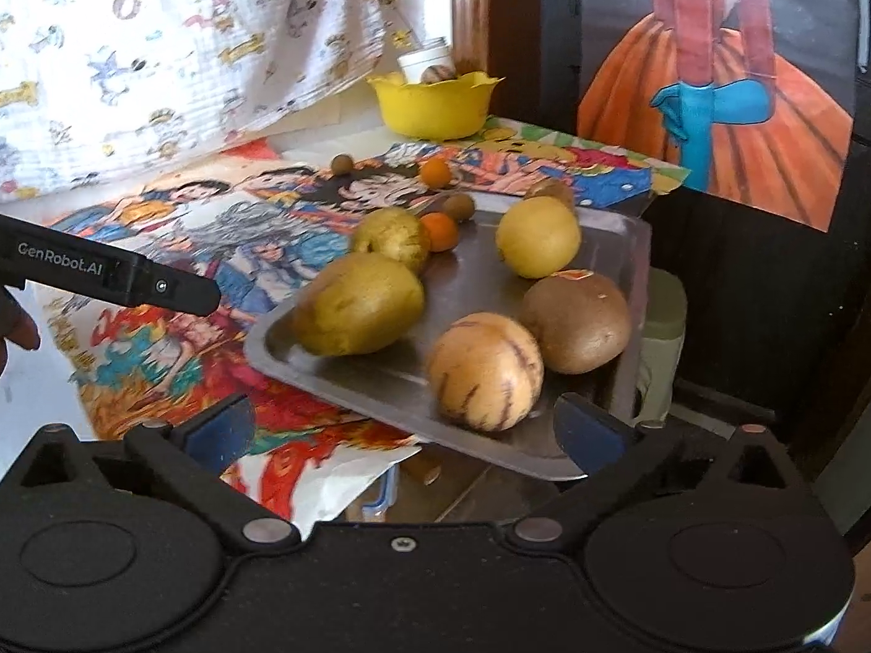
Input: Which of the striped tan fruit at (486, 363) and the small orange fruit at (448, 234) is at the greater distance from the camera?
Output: the small orange fruit
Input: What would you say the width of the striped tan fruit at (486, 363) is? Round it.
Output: about 5 cm
